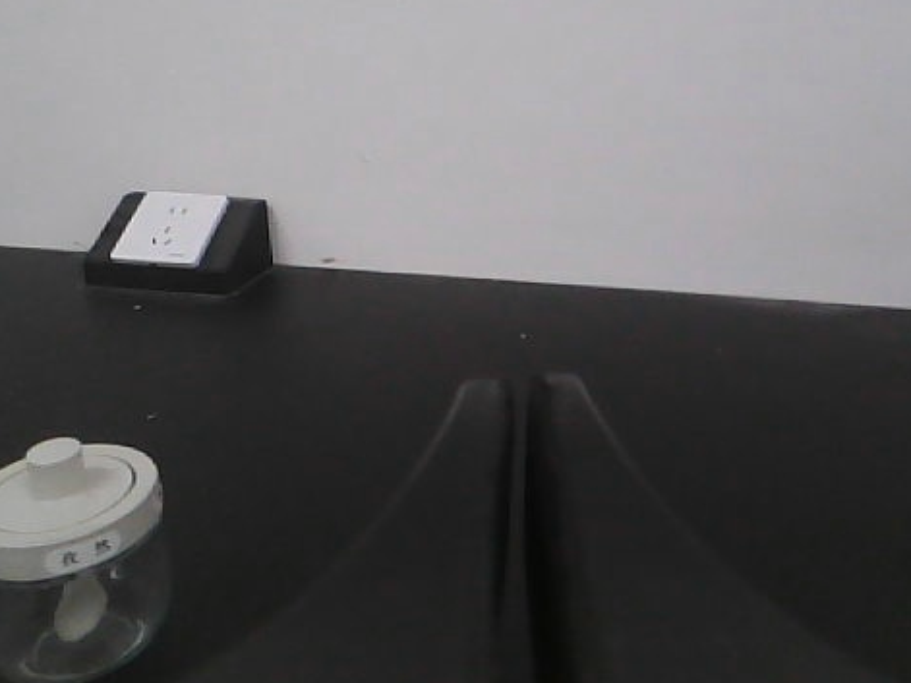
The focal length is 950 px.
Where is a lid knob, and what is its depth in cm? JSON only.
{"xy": [53, 461], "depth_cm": 40.8}
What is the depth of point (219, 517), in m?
0.54
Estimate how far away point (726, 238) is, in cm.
85.8
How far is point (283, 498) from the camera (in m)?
0.56
